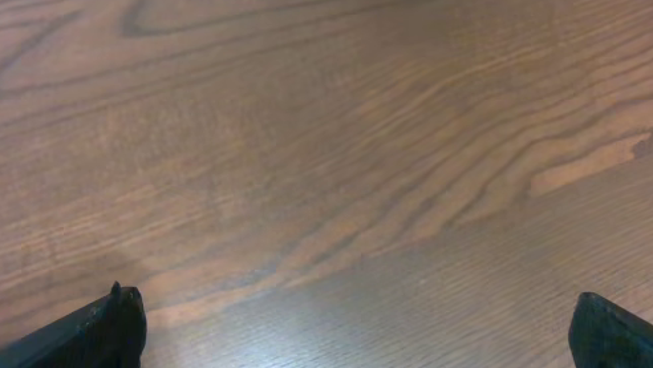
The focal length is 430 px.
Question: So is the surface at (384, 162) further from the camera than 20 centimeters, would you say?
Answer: yes

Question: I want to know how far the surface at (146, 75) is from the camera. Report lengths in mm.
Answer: around 380 millimeters

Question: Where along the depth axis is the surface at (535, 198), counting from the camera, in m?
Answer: around 0.357 meters

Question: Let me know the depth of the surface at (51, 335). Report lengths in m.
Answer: around 0.075 meters

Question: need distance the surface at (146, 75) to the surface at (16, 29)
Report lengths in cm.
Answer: around 12.2 centimeters

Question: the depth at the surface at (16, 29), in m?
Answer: around 0.388 meters

